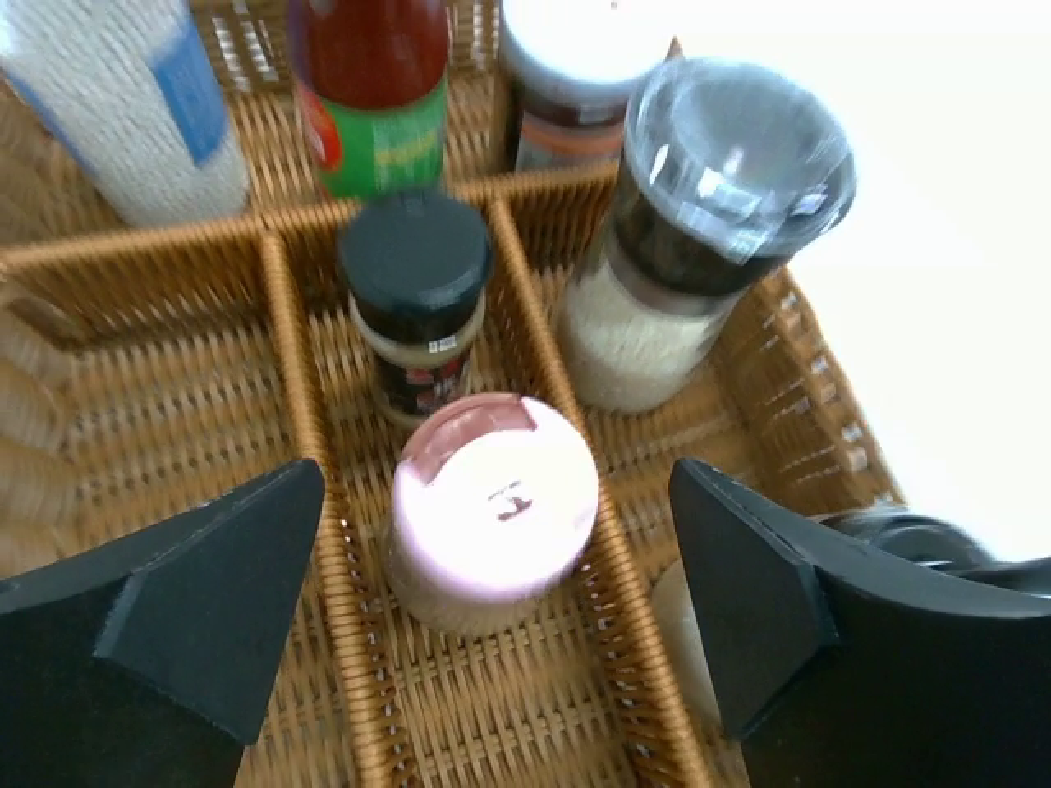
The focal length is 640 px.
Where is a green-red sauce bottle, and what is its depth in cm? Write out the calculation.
Location: (375, 99)
Edge pixels: (299, 100), (445, 100)
Apparent size = 445 − 299 = 146 px
Real size ≈ 4.9 cm
Depth = focal length × real size ÷ apparent size = 640 × 4.9 ÷ 146 = 21.5 cm
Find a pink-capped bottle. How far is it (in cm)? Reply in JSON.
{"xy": [495, 514], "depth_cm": 14.4}
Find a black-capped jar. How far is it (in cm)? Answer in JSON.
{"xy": [414, 296], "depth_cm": 16.4}
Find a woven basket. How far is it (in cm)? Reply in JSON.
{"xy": [166, 412], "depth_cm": 24.8}
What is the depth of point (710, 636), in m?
0.123
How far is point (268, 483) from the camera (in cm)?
12.5
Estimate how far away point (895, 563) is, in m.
0.085
